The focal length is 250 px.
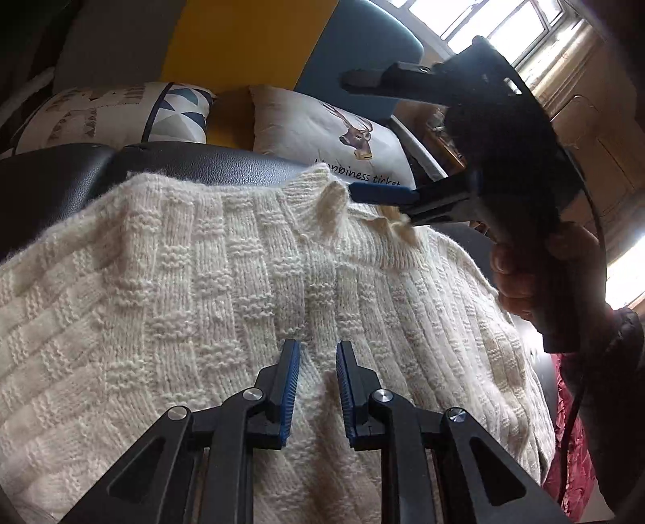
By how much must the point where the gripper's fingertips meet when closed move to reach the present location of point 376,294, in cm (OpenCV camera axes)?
(4.3, -2.4, 4.3)

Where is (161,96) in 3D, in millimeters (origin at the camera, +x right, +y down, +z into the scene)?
(-308, -364, 315)

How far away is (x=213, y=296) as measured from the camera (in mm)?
125

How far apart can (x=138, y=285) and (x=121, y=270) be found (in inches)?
0.58

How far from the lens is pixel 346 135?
21.03 inches

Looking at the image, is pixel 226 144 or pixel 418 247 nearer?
pixel 418 247

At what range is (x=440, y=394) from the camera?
145 mm

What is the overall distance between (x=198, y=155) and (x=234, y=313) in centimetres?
15.1

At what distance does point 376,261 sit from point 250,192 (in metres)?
0.109

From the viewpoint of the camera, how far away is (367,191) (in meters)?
0.186

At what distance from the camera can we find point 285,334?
0.133 meters

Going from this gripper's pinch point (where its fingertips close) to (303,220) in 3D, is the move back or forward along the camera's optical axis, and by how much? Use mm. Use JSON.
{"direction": "forward", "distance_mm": 43}

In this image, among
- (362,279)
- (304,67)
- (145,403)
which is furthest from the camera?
(304,67)

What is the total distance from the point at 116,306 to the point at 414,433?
0.144 m

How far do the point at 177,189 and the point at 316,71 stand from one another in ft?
2.099

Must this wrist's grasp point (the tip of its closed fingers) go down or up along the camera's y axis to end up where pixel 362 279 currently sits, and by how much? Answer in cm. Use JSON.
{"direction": "up", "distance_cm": 3.4}

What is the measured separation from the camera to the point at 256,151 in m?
0.464

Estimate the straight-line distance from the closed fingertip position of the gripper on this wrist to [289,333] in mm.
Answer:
16

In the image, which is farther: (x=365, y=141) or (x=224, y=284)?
(x=365, y=141)

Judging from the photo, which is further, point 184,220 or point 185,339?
point 184,220

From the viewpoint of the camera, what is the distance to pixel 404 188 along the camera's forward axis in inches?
7.24

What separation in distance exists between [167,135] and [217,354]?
410 mm

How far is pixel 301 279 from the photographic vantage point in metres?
0.149

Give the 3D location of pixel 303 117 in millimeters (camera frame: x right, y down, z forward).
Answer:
(-31, -373, 483)

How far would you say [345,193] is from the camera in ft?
0.593

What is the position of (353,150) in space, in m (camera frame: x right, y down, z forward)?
(0.089, -0.315, 0.541)

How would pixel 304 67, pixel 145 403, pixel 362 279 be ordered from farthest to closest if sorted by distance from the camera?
pixel 304 67, pixel 362 279, pixel 145 403
